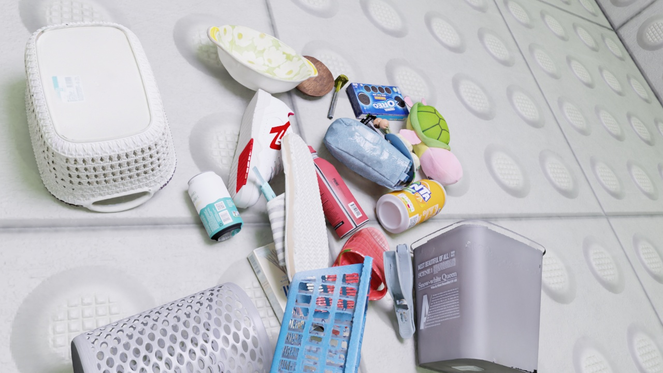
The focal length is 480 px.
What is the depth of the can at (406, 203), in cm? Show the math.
Opposite edges: (377, 219), (445, 191)
Physical size across the line of sight ≈ 14.5 cm
Size in the image = sqrt((445 - 377)^2 + (219 - 191)^2) = 74 px
Depth = focal length * physical size / size in the image = 480 * 14.5 / 74 = 94.1 cm
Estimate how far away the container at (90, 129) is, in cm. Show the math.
Opposite edges: (100, 22), (100, 212)
Physical size across the line of sight ≈ 26.3 cm
Size in the image = 212 - 22 = 190 px
Depth = focal length * physical size / size in the image = 480 * 26.3 / 190 = 66.4 cm
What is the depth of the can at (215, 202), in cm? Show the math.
Opposite edges: (199, 173), (230, 237)
Physical size across the line of sight ≈ 11.0 cm
Size in the image = sqrt((230 - 199)^2 + (237 - 173)^2) = 71 px
Depth = focal length * physical size / size in the image = 480 * 11.0 / 71 = 74.4 cm
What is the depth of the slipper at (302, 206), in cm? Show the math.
Opposite edges: (286, 133), (292, 280)
Physical size across the line of sight ≈ 23.5 cm
Size in the image = sqrt((292 - 286)^2 + (280 - 133)^2) = 147 px
Depth = focal length * physical size / size in the image = 480 * 23.5 / 147 = 76.7 cm
